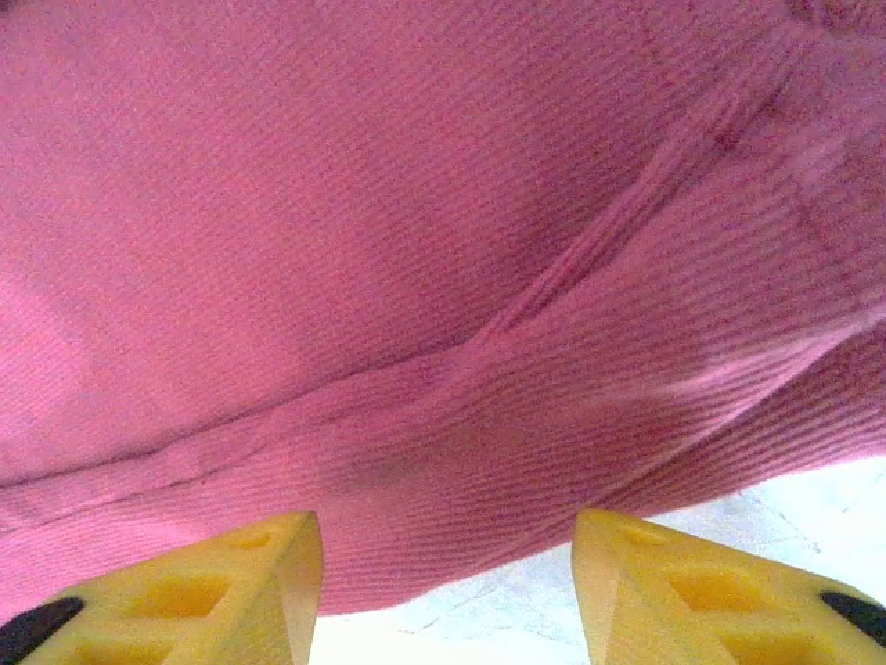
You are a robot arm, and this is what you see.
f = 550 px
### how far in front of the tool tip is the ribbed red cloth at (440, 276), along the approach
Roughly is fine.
approximately 3 cm

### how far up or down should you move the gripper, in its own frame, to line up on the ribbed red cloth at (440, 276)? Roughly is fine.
4 cm up

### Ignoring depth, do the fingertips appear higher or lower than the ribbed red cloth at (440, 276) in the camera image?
lower

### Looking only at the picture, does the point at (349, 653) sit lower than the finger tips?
yep

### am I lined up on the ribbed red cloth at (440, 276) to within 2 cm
nope

